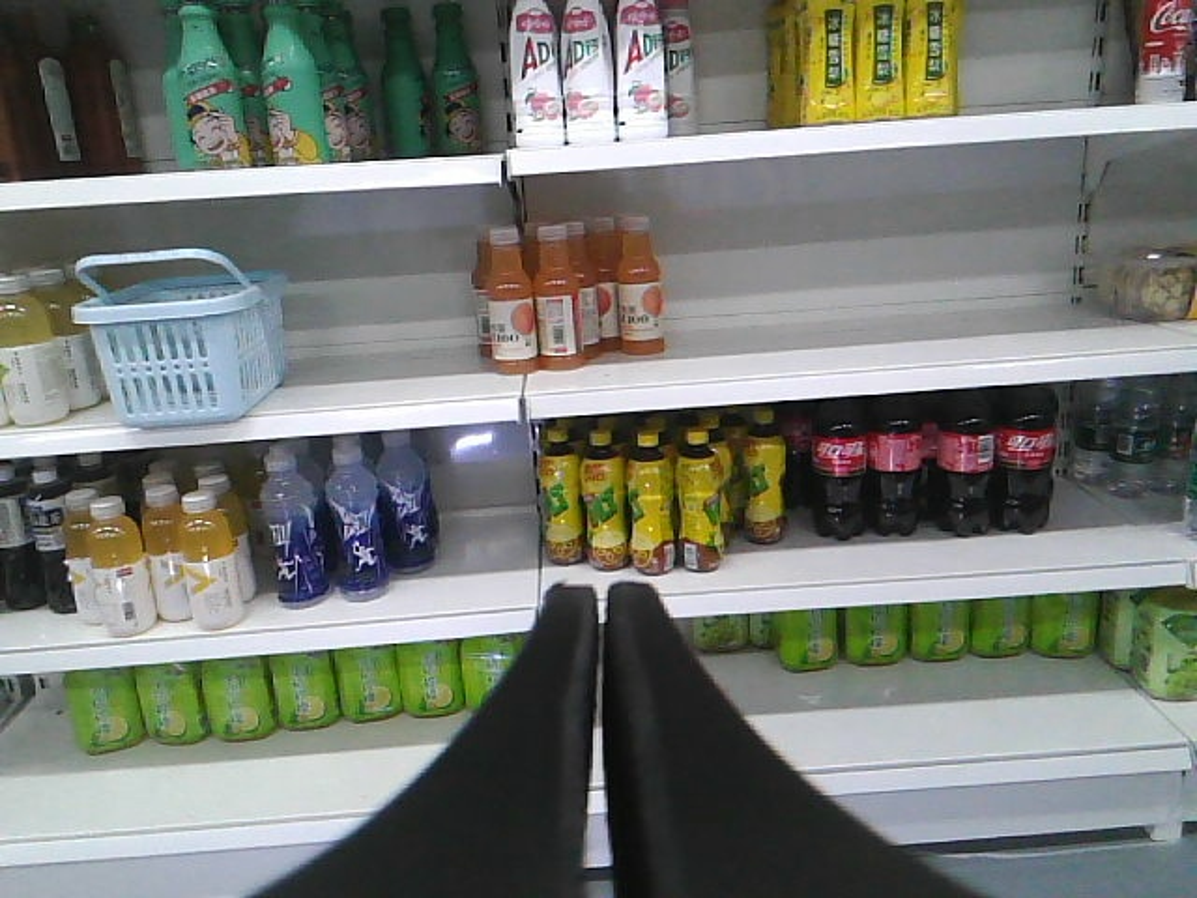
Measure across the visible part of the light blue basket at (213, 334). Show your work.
Real size ≈ 23.8 cm
Edges: (94, 343), (280, 330)
Size in the image = √((280 - 94)² + (343 - 330)²) = 186 px
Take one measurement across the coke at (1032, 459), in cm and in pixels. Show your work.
Real size ≈ 7.8 cm
Edges: (998, 456), (1054, 461)
Size in the image = √((1054 - 998)² + (461 - 456)²) = 56 px
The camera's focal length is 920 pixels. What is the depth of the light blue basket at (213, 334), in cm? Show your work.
Depth = focal length · real size / size in the image = 920 · 23.8 / 186 = 117.7 cm
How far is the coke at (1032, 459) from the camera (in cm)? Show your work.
Depth = focal length · real size / size in the image = 920 · 7.8 / 56 = 128.1 cm
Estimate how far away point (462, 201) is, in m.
1.436
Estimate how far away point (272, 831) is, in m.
1.250
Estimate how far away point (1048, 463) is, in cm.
134.5
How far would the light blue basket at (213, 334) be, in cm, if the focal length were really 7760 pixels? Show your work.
Depth = focal length · real size / size in the image = 7760 · 23.8 / 186 = 992.9 cm
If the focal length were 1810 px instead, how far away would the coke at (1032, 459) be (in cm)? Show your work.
Depth = focal length · real size / size in the image = 1810 · 7.8 / 56 = 252.1 cm
